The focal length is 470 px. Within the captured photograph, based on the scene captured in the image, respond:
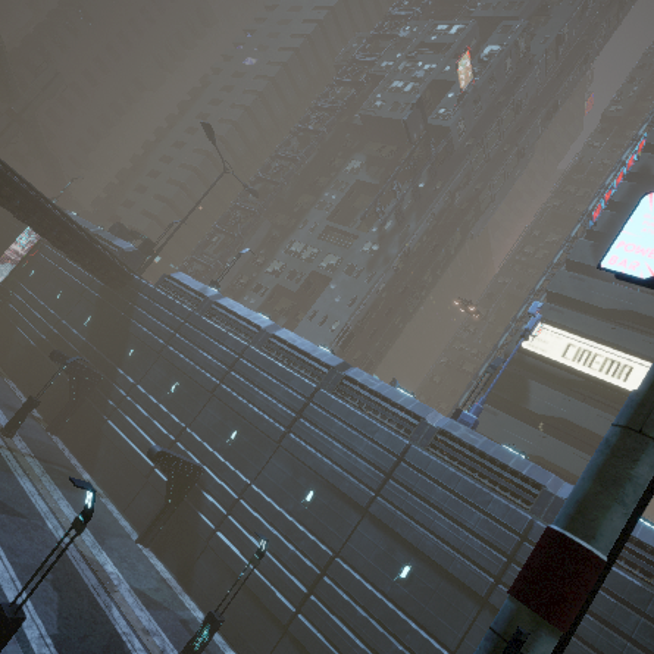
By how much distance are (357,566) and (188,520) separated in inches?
376

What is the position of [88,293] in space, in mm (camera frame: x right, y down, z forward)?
(-18683, -2422, 38200)

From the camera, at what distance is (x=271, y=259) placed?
53.7 metres

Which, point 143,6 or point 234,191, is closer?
point 234,191

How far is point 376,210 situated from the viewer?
47.2 metres

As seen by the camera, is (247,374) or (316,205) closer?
(247,374)

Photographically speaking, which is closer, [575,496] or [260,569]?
[575,496]

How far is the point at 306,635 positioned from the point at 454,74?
53.4 meters

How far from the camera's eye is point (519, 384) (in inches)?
1263

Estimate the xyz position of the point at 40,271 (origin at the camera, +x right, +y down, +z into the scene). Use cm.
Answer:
(-2550, -469, 4367)

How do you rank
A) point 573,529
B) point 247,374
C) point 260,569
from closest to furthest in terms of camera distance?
point 573,529
point 260,569
point 247,374

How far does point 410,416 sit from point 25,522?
17.1 meters

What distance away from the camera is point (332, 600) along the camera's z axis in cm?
1861

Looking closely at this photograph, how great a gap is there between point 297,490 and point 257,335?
1035 cm

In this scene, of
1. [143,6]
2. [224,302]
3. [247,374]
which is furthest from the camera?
[143,6]

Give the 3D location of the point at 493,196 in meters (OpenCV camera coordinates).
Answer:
(19.56, -14.98, 56.79)

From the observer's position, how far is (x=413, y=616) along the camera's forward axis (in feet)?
56.6

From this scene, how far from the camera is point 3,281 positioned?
44208 millimetres

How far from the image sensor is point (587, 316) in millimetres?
32703

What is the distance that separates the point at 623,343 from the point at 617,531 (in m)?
29.4

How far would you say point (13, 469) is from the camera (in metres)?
22.6

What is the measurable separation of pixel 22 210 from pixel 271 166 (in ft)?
109

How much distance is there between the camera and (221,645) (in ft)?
62.3
